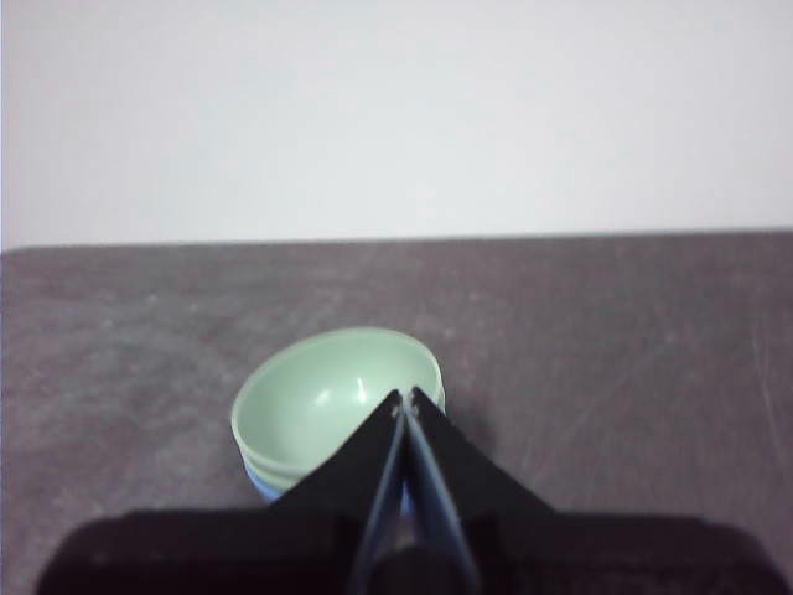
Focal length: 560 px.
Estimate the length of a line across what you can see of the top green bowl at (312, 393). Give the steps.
True size ≈ 13.5 cm
Edge pixels: (236, 440), (426, 348)
Apparent size = √((426 - 236)² + (440 - 348)²) = 211 px
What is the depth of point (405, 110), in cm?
74.9
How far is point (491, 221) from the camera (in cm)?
80.0
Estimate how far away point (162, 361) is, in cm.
59.4
